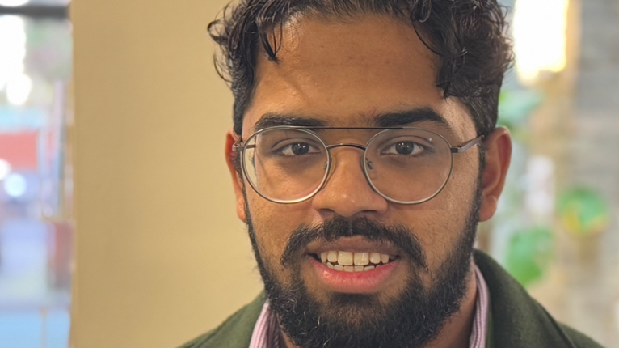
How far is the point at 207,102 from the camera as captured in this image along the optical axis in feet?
5.11

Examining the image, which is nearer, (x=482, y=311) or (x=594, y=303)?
(x=482, y=311)

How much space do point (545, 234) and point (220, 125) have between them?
8.69ft

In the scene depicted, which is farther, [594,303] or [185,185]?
[594,303]

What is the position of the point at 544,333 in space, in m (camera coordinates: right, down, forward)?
(0.30, 0.20, 1.09)

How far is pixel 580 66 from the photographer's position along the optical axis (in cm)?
392

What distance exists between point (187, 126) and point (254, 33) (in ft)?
1.62

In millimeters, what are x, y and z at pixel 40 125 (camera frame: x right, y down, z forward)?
(-1766, -322, 5913)

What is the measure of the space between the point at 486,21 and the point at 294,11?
24 cm

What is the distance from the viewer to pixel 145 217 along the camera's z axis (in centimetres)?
156

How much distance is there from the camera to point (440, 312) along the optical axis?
3.35ft

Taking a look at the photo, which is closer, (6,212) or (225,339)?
(225,339)

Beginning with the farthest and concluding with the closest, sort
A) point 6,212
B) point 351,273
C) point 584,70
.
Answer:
point 6,212 > point 584,70 > point 351,273

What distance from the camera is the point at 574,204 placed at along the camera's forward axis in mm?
3781

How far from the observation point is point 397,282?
996 mm

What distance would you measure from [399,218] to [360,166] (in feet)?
0.25

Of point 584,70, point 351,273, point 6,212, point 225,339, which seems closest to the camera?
point 351,273

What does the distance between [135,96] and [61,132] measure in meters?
0.46

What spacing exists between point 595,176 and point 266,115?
320 cm

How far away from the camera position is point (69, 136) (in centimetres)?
173

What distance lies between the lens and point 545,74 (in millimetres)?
4130

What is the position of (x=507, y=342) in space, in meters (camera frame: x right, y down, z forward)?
(0.24, 0.21, 1.06)

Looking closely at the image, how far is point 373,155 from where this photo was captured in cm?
100
